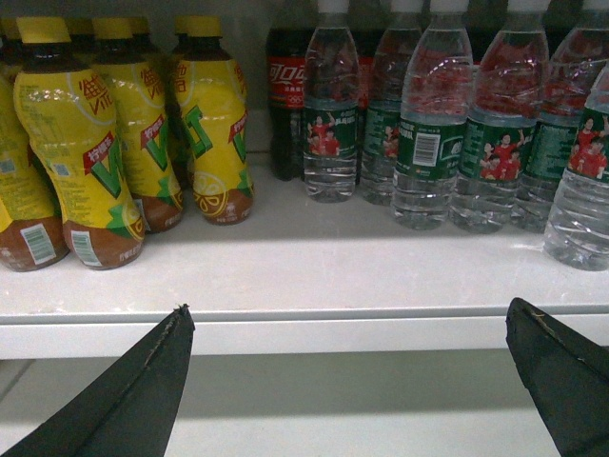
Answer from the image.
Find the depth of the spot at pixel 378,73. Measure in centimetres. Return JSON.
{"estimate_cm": 40.4}

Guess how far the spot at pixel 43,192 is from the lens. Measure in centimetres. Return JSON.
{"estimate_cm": 32.5}

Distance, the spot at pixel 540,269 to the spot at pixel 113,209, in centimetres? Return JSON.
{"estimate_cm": 38.7}

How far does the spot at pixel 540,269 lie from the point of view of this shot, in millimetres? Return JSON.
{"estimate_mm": 356}

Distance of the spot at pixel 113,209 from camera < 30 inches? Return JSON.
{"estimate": true}

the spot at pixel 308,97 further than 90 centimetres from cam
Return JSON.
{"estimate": false}

